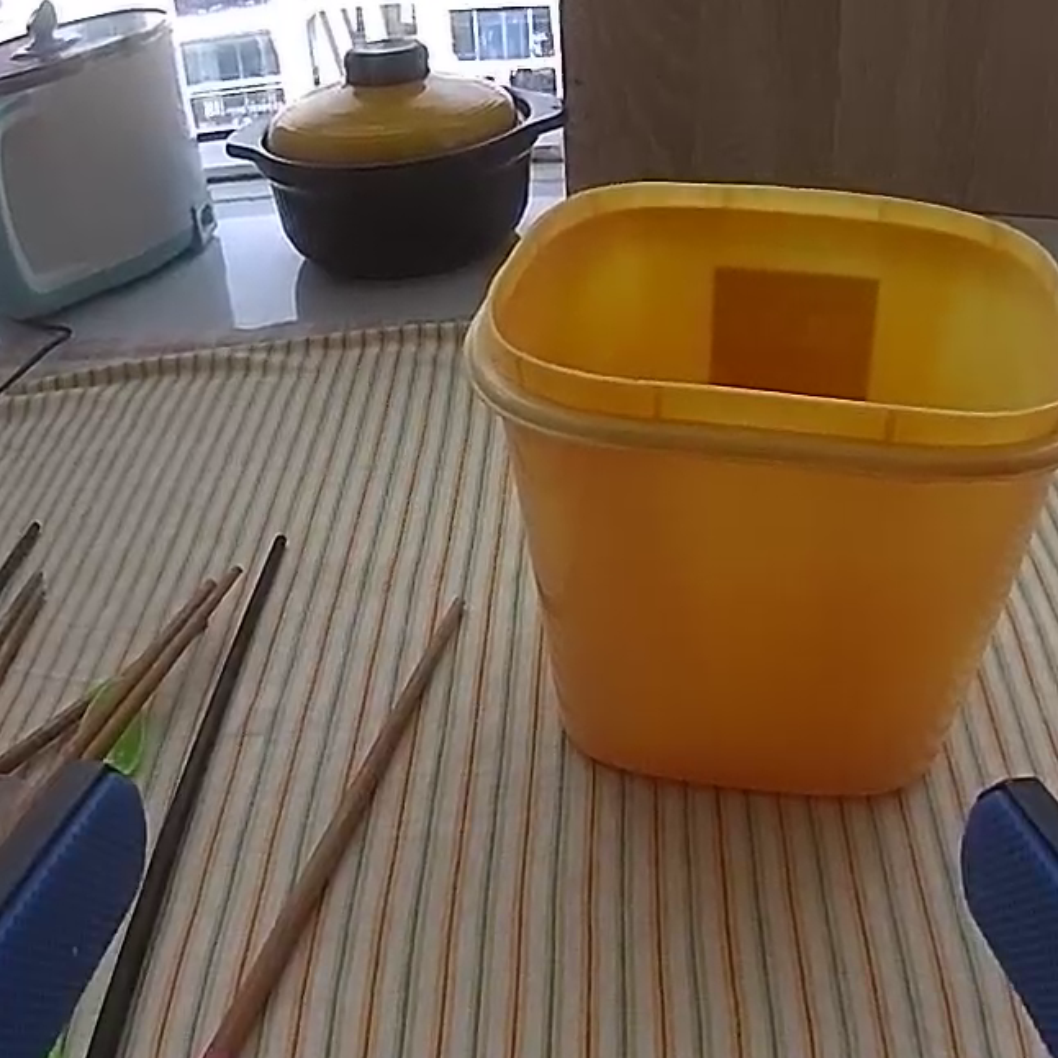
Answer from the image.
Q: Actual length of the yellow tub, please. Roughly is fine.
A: 173 mm
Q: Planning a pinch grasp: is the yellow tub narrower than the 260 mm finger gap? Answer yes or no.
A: yes
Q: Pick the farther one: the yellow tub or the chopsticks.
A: the chopsticks
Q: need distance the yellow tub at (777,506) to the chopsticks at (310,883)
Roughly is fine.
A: 165 mm
